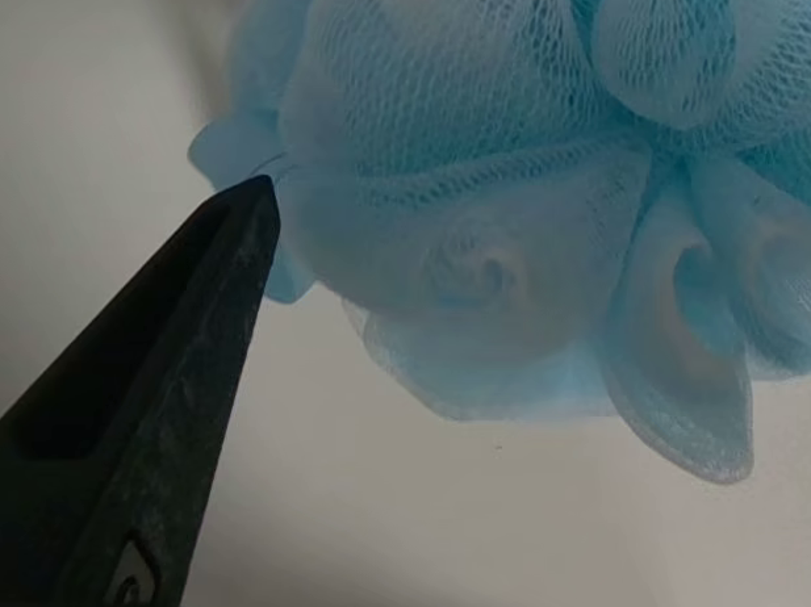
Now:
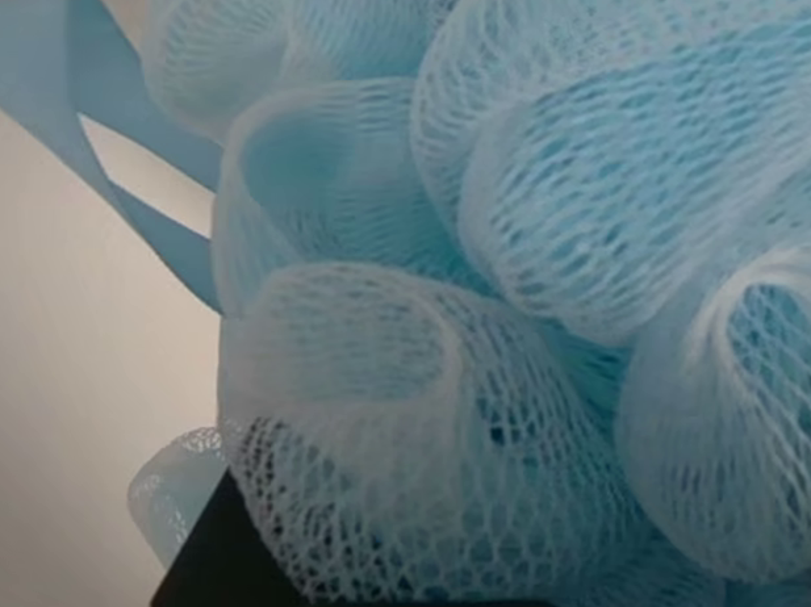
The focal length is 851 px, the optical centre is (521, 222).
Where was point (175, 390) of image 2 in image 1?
hidden
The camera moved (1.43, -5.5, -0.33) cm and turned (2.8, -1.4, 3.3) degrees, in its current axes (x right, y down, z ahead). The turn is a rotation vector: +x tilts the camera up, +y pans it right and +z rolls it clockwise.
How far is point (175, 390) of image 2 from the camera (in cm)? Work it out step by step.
Match in image 1: hidden, so can't triangulate
Depth by eye ≈ 23.9 cm
